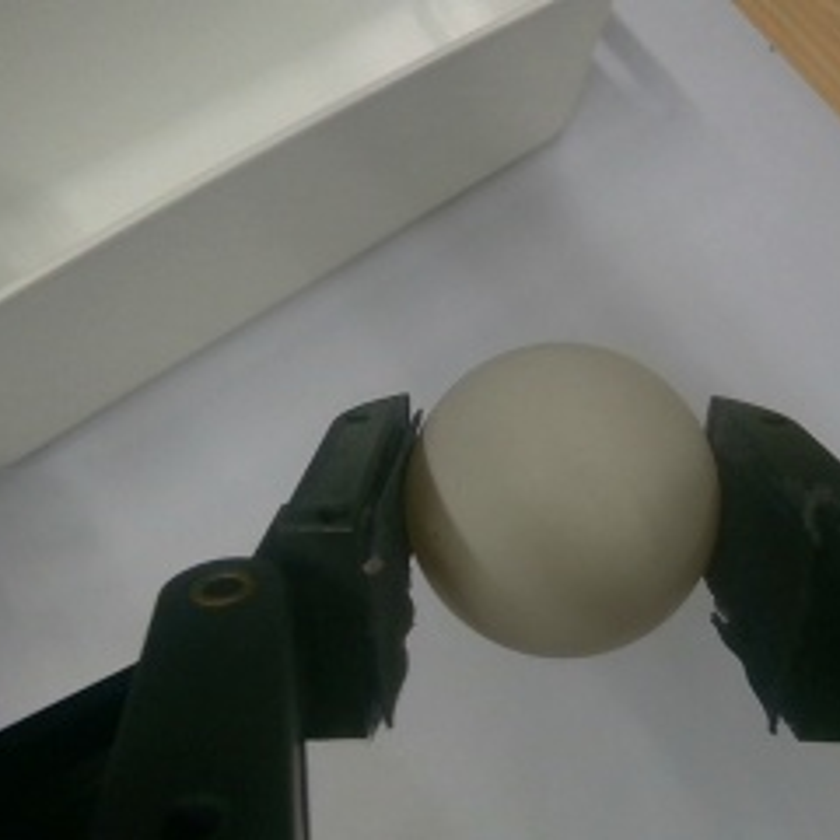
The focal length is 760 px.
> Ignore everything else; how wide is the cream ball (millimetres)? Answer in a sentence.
From the image, the width of the cream ball is estimated at 37 mm.
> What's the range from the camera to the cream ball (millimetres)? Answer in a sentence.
The cream ball sits 87 mm from the camera.
